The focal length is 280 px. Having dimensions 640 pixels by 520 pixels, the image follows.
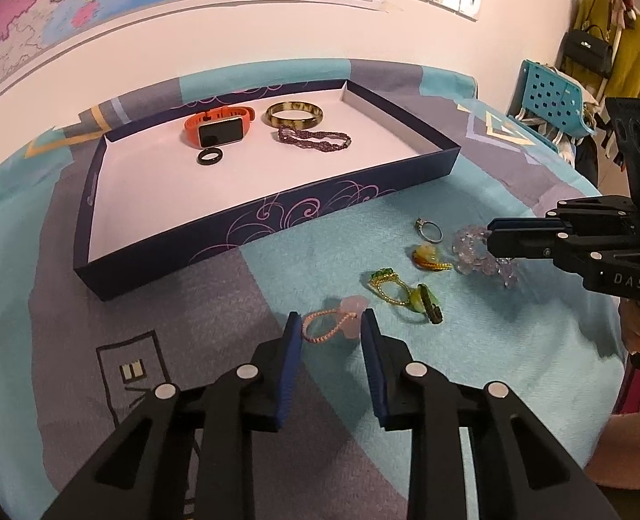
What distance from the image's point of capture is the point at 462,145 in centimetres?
27.5

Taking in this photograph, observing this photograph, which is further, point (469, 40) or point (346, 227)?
point (469, 40)

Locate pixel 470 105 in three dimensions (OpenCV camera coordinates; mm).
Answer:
(279, -285, 396)

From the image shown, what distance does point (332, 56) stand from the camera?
0.340m

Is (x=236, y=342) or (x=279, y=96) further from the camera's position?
(x=279, y=96)

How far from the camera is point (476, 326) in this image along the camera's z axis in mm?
137

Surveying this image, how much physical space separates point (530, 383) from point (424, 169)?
6.90 inches

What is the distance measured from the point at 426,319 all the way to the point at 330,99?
292 millimetres

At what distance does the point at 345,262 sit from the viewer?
16.0 cm

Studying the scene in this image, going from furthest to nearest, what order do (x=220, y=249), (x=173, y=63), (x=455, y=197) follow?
(x=173, y=63), (x=455, y=197), (x=220, y=249)

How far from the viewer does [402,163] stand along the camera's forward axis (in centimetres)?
18.0

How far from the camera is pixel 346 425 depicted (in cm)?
10.5

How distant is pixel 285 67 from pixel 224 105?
13.0cm

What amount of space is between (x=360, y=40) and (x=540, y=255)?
1.358 ft

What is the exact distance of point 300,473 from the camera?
8.9 centimetres

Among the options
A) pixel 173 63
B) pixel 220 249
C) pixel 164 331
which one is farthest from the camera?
pixel 173 63

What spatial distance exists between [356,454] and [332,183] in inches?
5.71

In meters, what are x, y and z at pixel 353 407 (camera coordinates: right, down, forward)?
(0.014, 0.066, 0.110)

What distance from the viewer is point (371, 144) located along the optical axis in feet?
0.811

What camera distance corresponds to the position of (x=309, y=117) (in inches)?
10.68

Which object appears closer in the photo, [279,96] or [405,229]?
[405,229]

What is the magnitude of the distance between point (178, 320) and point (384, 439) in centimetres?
11.5

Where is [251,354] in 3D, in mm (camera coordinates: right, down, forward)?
(-32, 45, 122)
